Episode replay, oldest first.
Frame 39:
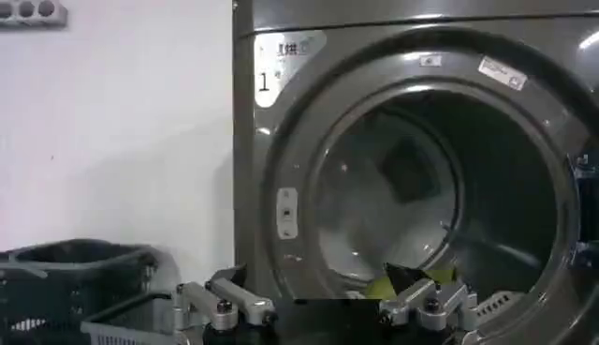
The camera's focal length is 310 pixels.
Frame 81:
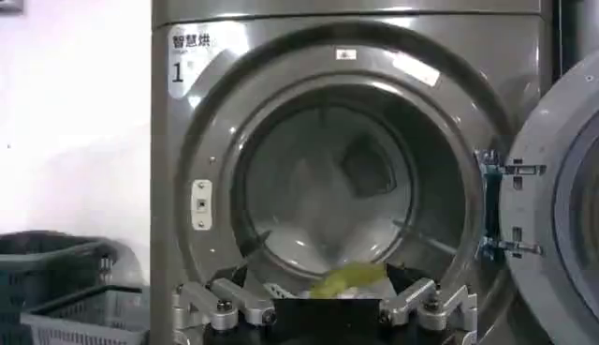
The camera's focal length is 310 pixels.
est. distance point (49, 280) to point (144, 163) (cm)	3.1
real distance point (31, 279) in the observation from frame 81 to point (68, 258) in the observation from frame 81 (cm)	0.7
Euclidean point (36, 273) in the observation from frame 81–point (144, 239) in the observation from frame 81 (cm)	2.1
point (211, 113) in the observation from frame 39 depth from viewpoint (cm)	8.7
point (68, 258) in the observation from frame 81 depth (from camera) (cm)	6.3
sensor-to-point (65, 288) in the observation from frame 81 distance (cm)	6.3
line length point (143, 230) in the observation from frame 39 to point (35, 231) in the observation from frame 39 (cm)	3.3
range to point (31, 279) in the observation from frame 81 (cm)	5.7
